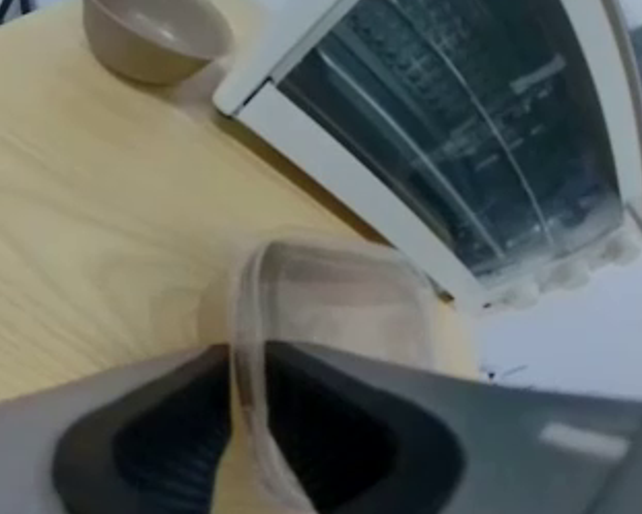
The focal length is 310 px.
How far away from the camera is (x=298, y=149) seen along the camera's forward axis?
21.6cm

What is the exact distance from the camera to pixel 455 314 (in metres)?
0.448

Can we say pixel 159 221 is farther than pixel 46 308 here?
Yes

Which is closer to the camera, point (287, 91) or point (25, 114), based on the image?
point (25, 114)

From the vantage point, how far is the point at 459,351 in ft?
1.384

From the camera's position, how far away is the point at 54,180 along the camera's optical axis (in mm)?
112

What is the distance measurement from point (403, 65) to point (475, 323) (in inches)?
16.60

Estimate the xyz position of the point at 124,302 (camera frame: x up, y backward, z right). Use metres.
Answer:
(-0.024, -0.126, -0.088)

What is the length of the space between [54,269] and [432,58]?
0.822 feet

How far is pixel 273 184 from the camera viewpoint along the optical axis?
23.1 centimetres

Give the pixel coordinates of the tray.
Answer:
(345, 298)

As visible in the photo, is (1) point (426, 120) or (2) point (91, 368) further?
(1) point (426, 120)

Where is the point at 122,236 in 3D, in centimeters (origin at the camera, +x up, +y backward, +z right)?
(0.7, -13.3, -9.6)

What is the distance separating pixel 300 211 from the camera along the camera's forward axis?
245mm

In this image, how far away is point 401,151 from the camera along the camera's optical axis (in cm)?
24.0

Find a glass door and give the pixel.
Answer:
(451,124)

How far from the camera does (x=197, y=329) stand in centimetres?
15.0

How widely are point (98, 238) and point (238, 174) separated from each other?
11.0 cm

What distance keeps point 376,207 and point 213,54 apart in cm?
18.4
